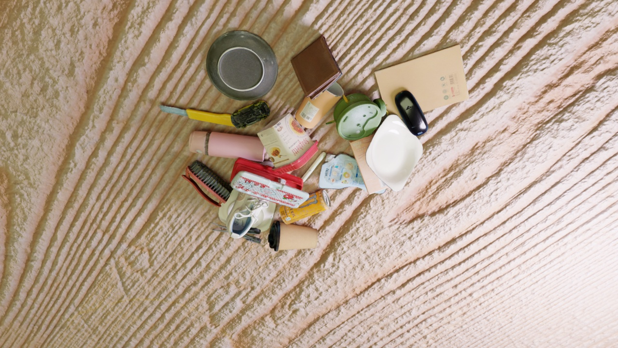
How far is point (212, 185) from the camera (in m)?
1.218
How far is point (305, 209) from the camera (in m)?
1.265
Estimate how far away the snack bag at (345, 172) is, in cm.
123.6
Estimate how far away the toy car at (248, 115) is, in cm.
114.5
